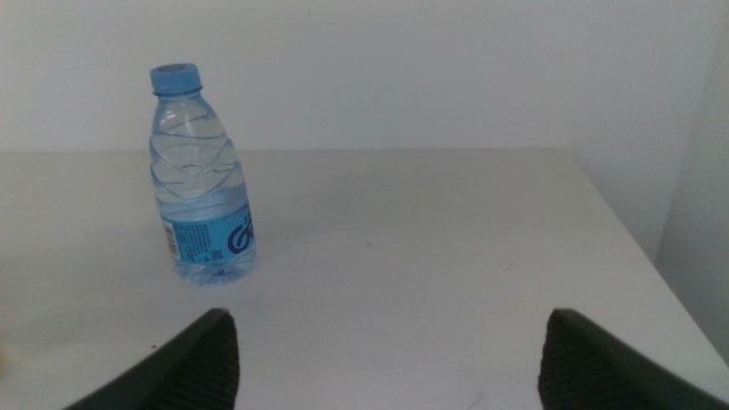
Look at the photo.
Question: How far forward of the tool tip is the bottle, along the tool axis? Tell me briefly.
Answer: Roughly 9.7 inches.

Question: is the blue cap left of the jaws
Return a boolean.
Answer: True

Question: how far forward along the gripper's pointing direction is the blue cap relative to the finger tips
Tell me briefly.
Answer: About 9.6 inches, forward only.

Question: Does the end effector need a leftward or rightward shift to align with the bottle? Tell me briefly.
Answer: Left.

Question: Need the vertical delta between the gripper's pointing axis and the blue cap in gripper coordinates. Tell me briefly.
Answer: Estimate: 1.2 inches up.

